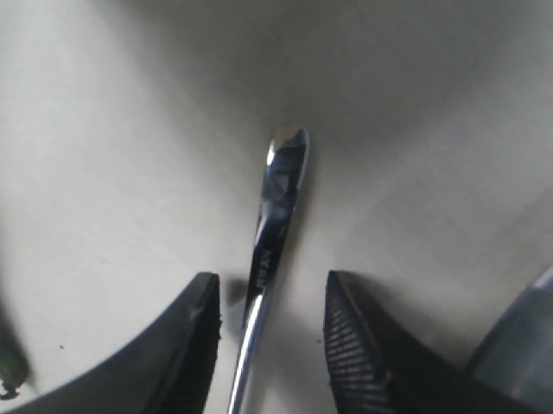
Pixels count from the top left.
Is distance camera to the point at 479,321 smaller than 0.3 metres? yes
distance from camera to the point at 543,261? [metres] 0.108
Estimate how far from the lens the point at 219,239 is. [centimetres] 12.3
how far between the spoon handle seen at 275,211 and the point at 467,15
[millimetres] 65
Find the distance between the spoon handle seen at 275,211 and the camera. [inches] 4.5
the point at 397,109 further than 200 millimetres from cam no
